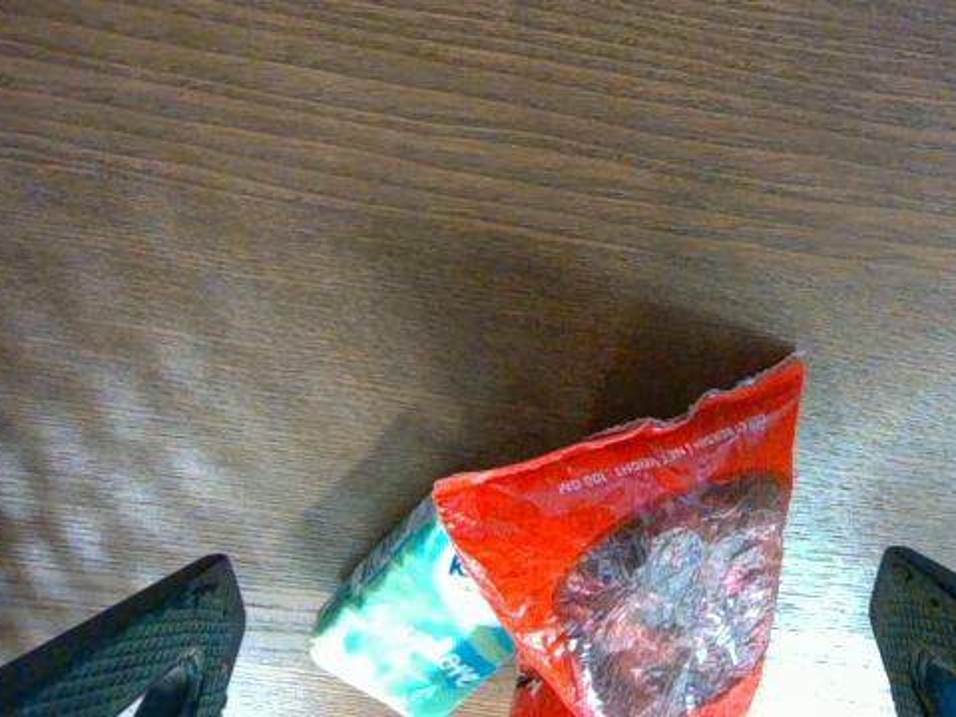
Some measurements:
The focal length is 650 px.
> Q: in the tool frame, how should the end effector translate to align with the small green packet, in cm?
4.6 centimeters to the left / 9.3 centimeters down
> gripper has to go left to reach the red snack bag near (614, 534)? (Y/N)
N
> how far do I still have to push forward to be even with the red snack bag near (614, 534)
Measure in cm.
5.3 centimeters
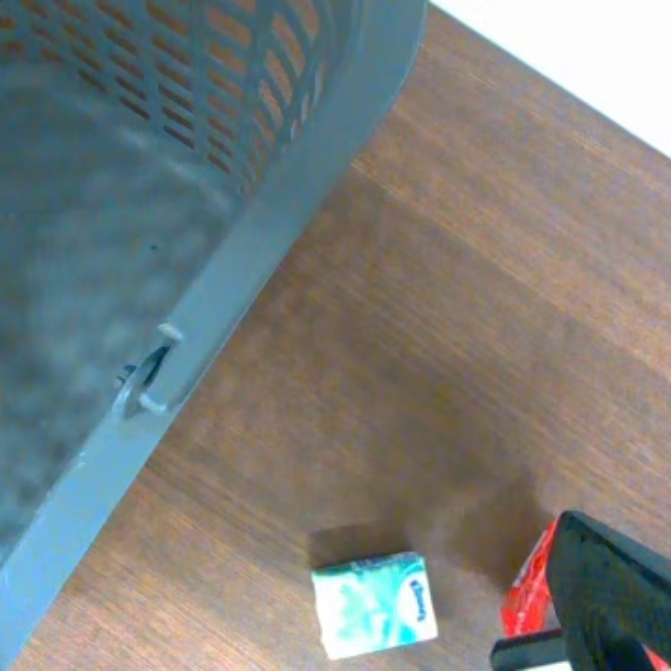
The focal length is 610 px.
> Q: in the tool frame, how should the end effector translate to align with the small green packet, in cm?
7.7 centimeters to the right / 25.3 centimeters down
> how far do I still have to push forward to be even with the small green packet
Measure in cm.
21.3 centimeters
